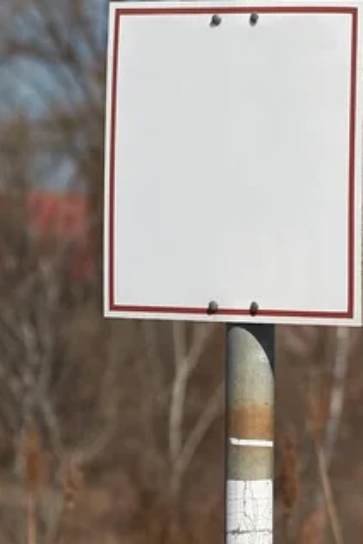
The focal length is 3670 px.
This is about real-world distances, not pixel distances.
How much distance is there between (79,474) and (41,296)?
4297cm

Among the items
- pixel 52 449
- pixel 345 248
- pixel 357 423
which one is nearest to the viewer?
pixel 345 248

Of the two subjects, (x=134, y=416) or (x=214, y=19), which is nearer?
(x=214, y=19)

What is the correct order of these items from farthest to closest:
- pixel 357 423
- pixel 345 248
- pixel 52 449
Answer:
pixel 357 423 > pixel 52 449 > pixel 345 248

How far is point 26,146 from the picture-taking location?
176 ft

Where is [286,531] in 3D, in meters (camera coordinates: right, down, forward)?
(0.24, 0.58, 8.21)

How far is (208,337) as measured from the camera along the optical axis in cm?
5291

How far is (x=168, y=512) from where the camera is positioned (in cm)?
4586

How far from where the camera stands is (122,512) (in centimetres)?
4705

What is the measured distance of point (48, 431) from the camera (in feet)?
164

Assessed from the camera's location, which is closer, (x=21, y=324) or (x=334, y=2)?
(x=334, y=2)

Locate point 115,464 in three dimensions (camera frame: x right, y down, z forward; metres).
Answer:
(-0.95, 2.78, 52.98)

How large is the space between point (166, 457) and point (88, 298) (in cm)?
261

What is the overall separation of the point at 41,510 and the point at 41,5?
17.6 meters

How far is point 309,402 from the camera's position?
8703 mm

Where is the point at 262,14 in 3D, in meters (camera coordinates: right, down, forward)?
(0.13, -0.40, 5.65)

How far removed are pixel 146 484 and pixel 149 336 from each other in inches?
200

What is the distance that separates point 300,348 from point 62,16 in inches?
323

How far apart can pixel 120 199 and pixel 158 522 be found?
37.4 metres

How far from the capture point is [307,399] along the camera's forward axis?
30.2 feet

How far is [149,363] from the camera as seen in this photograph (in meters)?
53.2

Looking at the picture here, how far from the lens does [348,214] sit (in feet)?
18.2
